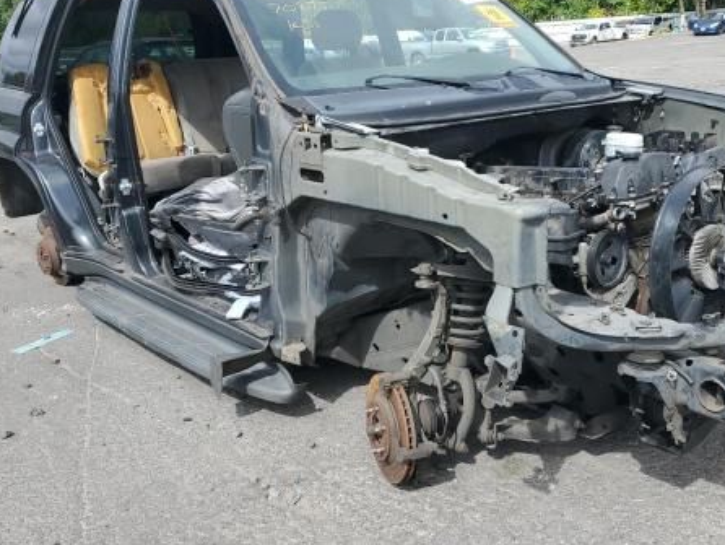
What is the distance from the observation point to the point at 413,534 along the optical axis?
9.66 feet

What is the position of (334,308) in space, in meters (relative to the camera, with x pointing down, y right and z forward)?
(0.15, -0.12, 3.49)

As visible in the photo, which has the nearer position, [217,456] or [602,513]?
[602,513]

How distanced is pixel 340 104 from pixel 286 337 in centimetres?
100

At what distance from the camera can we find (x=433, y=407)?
3116mm

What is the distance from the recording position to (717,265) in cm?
292

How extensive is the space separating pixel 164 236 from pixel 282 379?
1.48m

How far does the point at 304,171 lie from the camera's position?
332 cm

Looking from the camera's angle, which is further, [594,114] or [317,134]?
[594,114]

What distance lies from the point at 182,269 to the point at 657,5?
60085 millimetres

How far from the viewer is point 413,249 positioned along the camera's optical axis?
3.34 metres

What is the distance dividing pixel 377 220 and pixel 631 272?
955 millimetres

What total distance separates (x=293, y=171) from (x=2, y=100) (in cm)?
348

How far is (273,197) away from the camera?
3.53 meters

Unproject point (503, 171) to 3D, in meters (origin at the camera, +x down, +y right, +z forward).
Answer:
(-0.42, 0.59, 3.53)

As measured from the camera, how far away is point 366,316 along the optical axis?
146 inches

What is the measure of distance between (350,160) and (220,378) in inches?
44.7

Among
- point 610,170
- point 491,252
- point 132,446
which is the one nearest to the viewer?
point 491,252

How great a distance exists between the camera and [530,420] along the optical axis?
3.22m

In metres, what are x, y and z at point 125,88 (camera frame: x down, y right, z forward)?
(-0.97, -1.25, 4.56)

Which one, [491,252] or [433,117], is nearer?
[491,252]

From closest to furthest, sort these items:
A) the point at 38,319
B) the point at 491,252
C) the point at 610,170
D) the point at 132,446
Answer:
the point at 491,252
the point at 610,170
the point at 132,446
the point at 38,319

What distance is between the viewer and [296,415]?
3.89m
